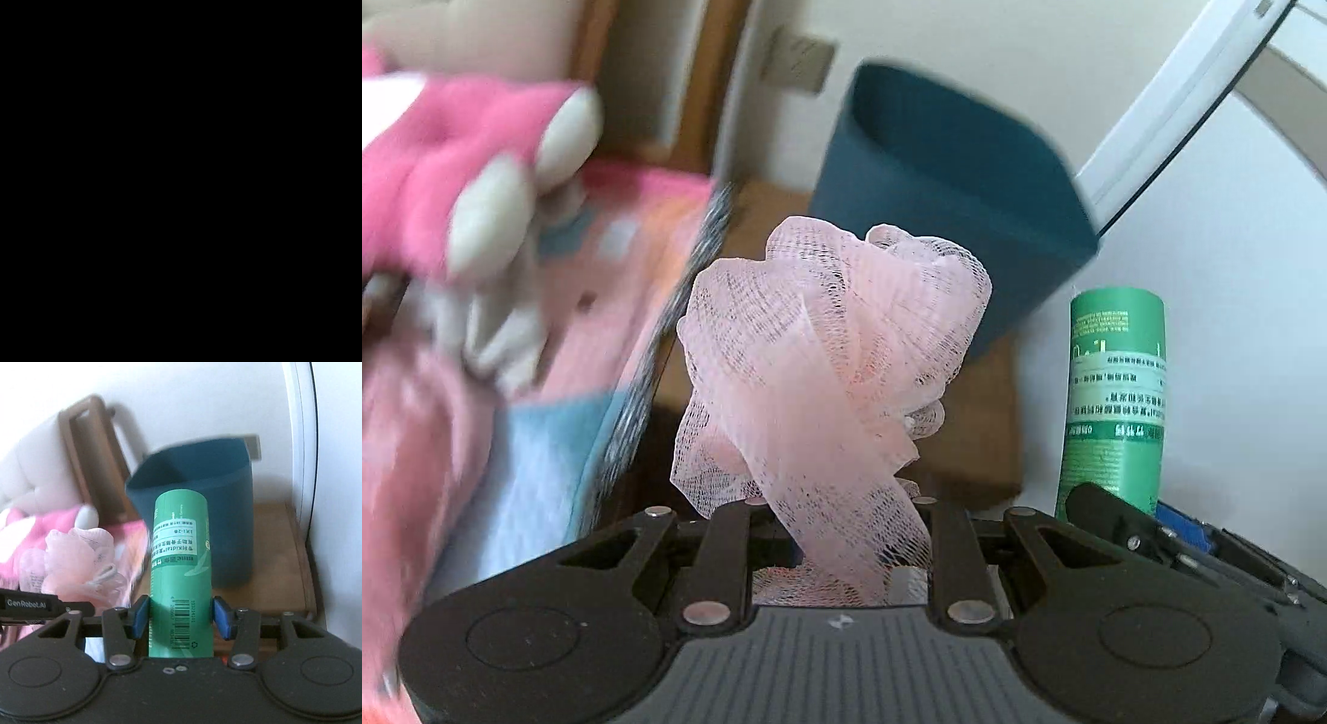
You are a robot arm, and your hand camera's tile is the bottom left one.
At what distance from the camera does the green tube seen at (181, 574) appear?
Around 12.3 cm.

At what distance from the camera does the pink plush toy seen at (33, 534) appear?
Around 55.8 cm.

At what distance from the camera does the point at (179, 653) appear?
Around 10.6 cm.

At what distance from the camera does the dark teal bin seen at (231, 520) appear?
Around 35.2 cm.

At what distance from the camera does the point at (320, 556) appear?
Around 48.8 cm.

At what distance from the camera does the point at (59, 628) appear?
Around 7.5 cm.

